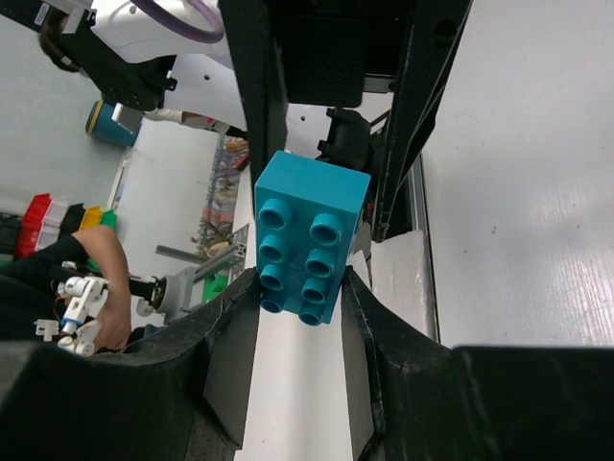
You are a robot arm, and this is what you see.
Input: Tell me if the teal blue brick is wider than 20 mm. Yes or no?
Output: Yes
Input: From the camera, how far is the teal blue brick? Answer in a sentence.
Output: I'd estimate 109 mm.
